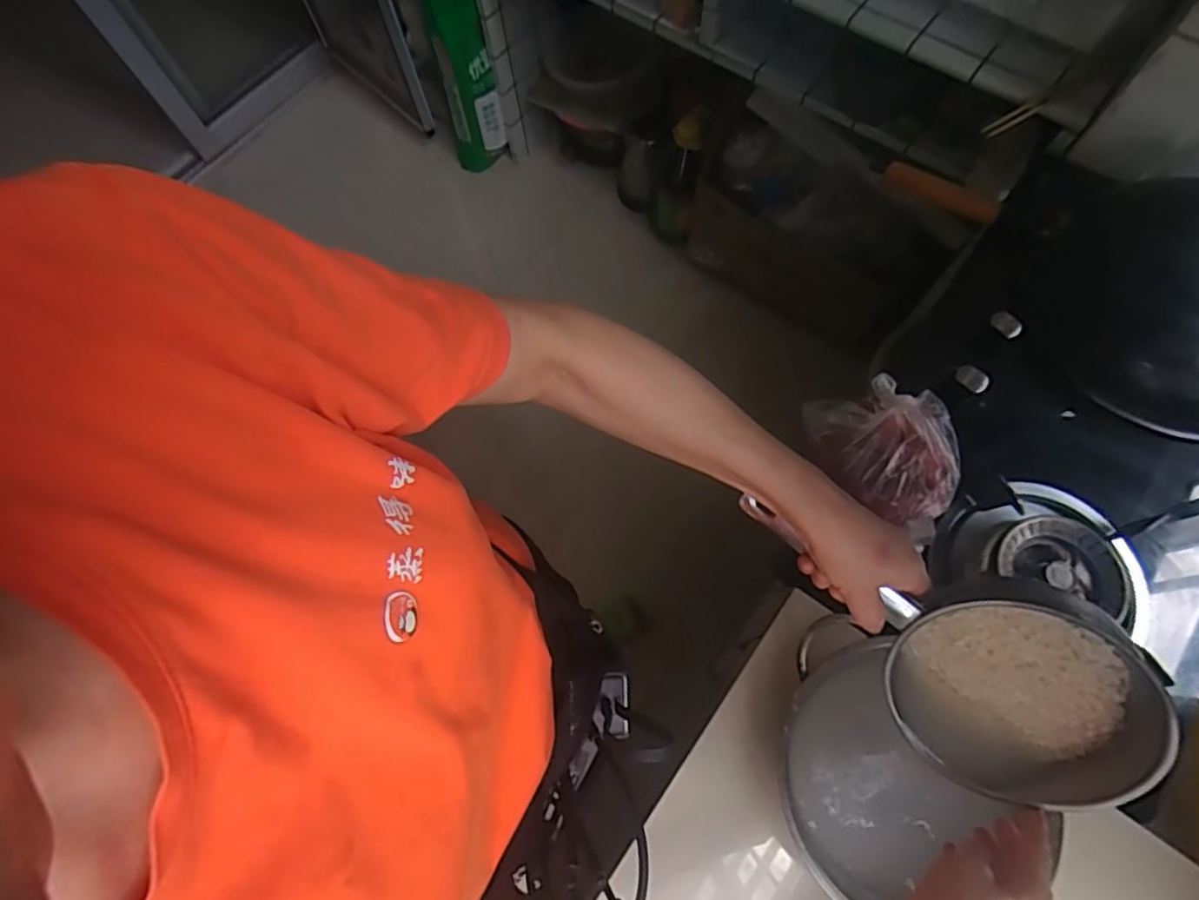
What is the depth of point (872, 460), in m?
0.603
